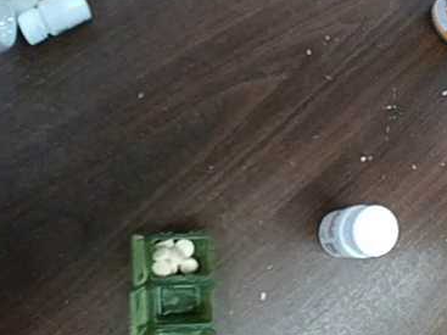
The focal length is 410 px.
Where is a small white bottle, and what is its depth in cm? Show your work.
Pixel: (360, 230)
Edge pixels: (358, 205), (358, 259)
Apparent span = 259 - 205 = 54 px
Actual span ≈ 3.1 cm
Depth = focal length × actual span / apparent span = 410 × 3.1 / 54 = 23.5 cm
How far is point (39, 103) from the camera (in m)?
0.277
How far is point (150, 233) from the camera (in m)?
0.267
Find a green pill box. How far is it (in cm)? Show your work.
Pixel: (171, 301)
Edge pixels: (129, 310), (212, 309)
Apparent span = √((212 - 129)² + (310 - 309)²) = 83 px
Actual span ≈ 5.2 cm
Depth = focal length × actual span / apparent span = 410 × 5.2 / 83 = 25.7 cm
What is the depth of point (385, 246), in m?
0.216
